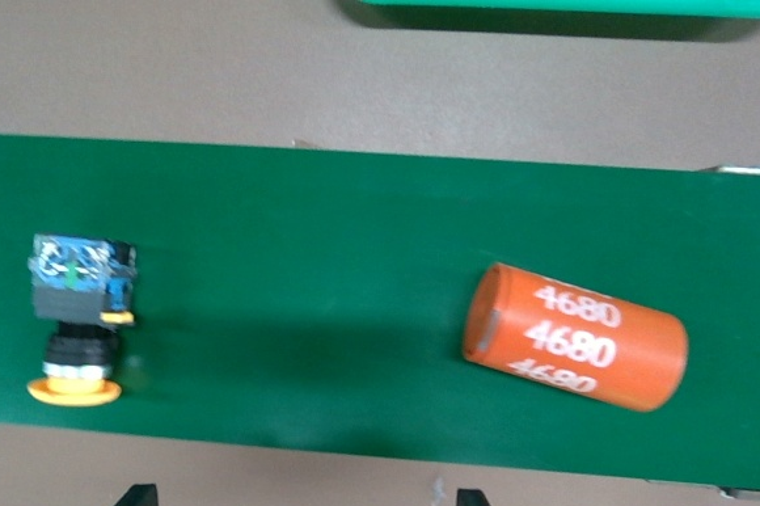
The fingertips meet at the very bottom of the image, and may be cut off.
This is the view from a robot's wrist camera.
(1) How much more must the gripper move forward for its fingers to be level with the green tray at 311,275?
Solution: I'd say 8.9 cm.
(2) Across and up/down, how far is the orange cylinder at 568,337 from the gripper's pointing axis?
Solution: You'd move 10.5 cm right and 4.5 cm up.
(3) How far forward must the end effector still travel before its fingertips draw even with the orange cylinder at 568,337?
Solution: Approximately 5.4 cm.
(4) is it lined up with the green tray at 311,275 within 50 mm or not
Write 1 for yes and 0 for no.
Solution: 0
